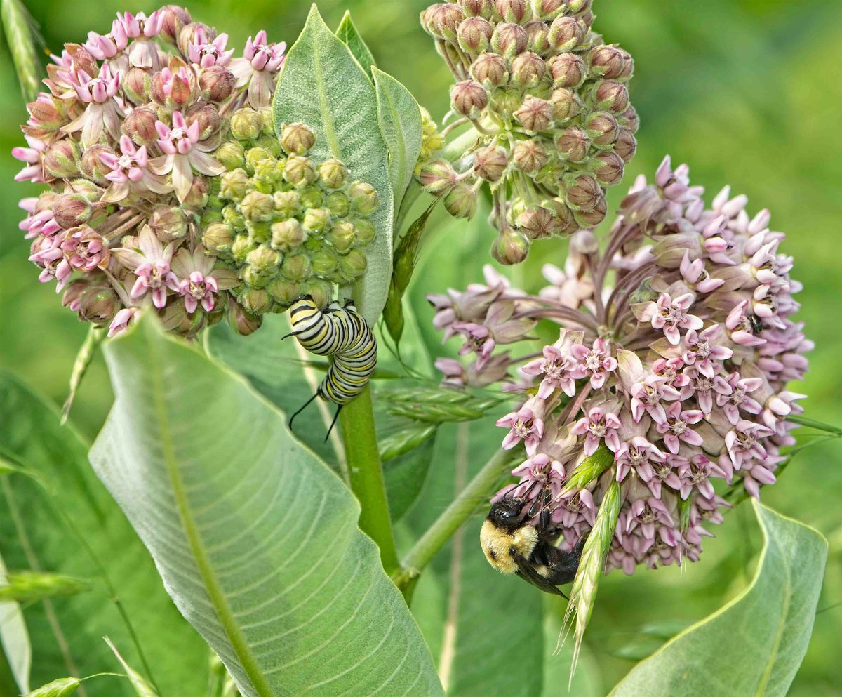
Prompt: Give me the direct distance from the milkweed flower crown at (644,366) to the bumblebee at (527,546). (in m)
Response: 0.042 meters

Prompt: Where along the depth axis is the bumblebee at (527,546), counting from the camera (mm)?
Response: 289 millimeters

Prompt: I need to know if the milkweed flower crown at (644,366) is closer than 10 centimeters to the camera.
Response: no

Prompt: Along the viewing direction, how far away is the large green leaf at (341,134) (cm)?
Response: 26.2 centimeters

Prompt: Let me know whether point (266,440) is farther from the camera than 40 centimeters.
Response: no

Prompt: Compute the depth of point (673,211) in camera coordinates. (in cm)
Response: 29.4 centimeters

